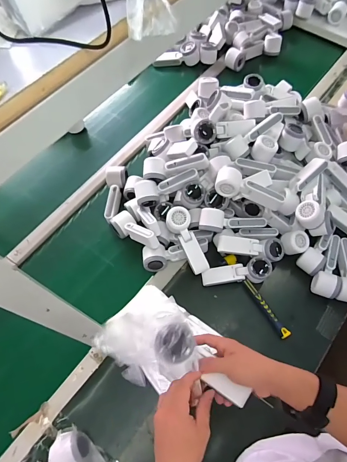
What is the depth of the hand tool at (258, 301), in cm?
74.1
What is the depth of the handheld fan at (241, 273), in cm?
73.9
